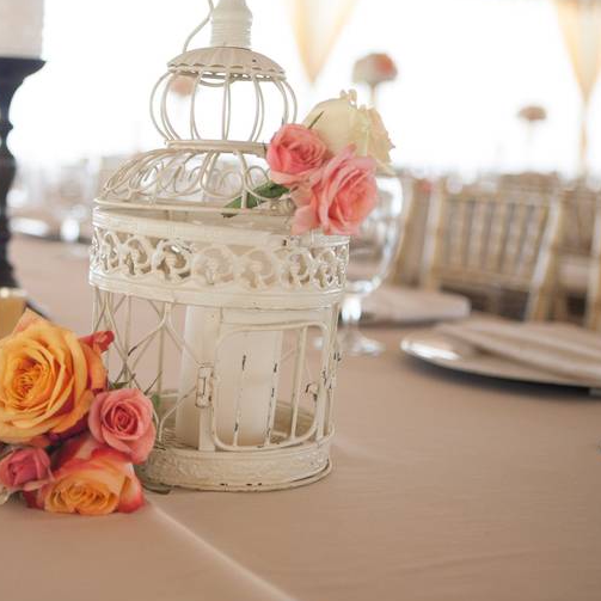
Prompt: depth of the black candlestick holder located at column 2, row 157
Answer in centimeters.
Response: 143

Prompt: Camera-to-silver charger plate located at column 483, row 361 range in centimeters?
Response: 134

Prompt: how long the water glass located at column 372, row 262 is in centimeters?
Response: 17

Prompt: Depth check: which is nearer the camera, the white decorative birdcage located at column 220, row 274 or the water glass located at column 372, row 262?
Response: white decorative birdcage

